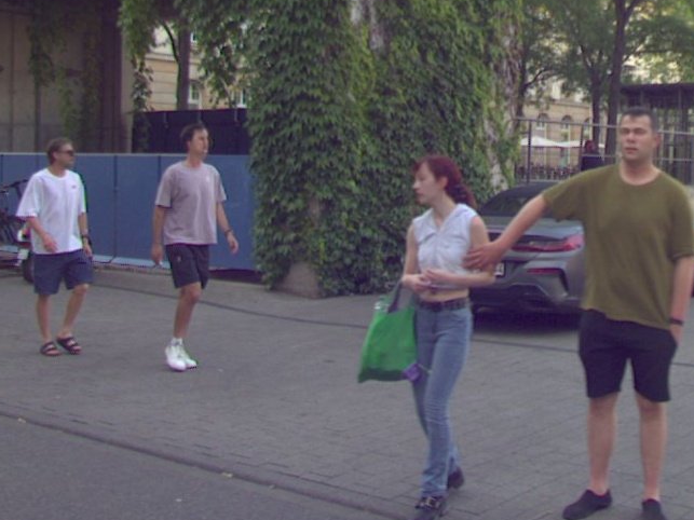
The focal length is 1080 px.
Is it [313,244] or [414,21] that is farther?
[414,21]

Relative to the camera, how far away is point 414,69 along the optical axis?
540 inches

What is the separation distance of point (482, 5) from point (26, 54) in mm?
9917

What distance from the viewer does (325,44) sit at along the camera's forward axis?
490 inches

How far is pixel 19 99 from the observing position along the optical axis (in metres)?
20.7

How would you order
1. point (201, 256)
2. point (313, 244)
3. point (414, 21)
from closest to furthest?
1. point (201, 256)
2. point (313, 244)
3. point (414, 21)

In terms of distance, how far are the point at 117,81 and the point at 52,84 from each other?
11.1 feet

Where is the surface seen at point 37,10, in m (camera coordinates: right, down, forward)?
(-5.05, -4.03, 18.27)

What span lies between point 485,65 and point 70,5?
8.95 m

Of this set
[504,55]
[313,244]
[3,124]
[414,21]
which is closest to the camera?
[313,244]

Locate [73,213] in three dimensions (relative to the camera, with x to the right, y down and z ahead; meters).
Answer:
(-2.35, -0.42, 9.80)

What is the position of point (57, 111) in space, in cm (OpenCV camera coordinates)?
(-543, -279, 2122)

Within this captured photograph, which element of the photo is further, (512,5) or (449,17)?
(512,5)

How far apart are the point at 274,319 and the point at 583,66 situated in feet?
115

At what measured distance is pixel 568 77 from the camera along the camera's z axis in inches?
2026

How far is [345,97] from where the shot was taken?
503 inches

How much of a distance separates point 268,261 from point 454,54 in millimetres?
3750

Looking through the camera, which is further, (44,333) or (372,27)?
(372,27)

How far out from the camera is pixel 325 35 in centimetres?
1245

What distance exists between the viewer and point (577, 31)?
43050 millimetres

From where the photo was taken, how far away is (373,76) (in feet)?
42.8

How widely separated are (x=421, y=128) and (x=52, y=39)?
8096 millimetres

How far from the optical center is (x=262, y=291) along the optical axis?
1323 cm
